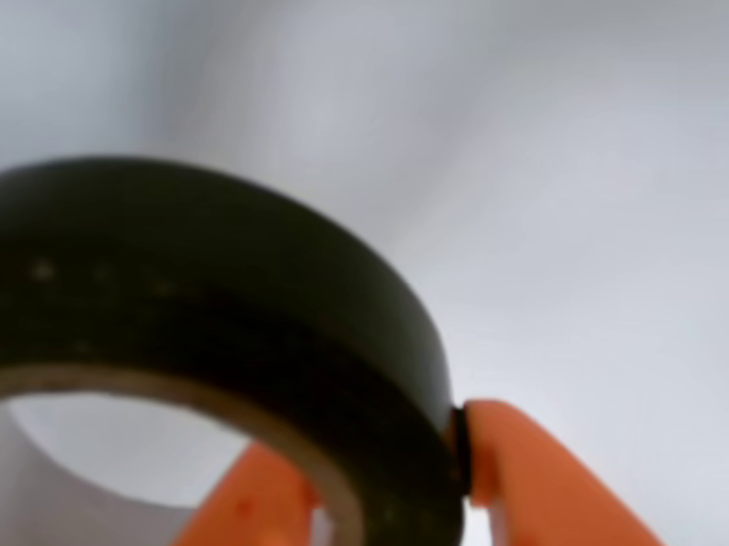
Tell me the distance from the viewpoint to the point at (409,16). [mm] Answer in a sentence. In camera coordinates, the point at (409,16) has a depth of 105 mm.
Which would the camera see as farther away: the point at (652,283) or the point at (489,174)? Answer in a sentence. Between the point at (652,283) and the point at (489,174), the greater distance from the camera belongs to the point at (652,283).
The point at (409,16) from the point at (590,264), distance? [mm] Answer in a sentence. From the point at (409,16) to the point at (590,264) it is 68 mm.
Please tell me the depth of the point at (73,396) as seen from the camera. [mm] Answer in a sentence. The z-distance from the camera to the point at (73,396) is 121 mm.
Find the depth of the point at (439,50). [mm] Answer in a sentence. Looking through the camera, the point at (439,50) is about 108 mm away.
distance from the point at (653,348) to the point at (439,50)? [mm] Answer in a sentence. The distance from the point at (653,348) to the point at (439,50) is 94 mm.
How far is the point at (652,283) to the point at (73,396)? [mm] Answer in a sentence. The distance of the point at (652,283) from the point at (73,396) is about 128 mm.
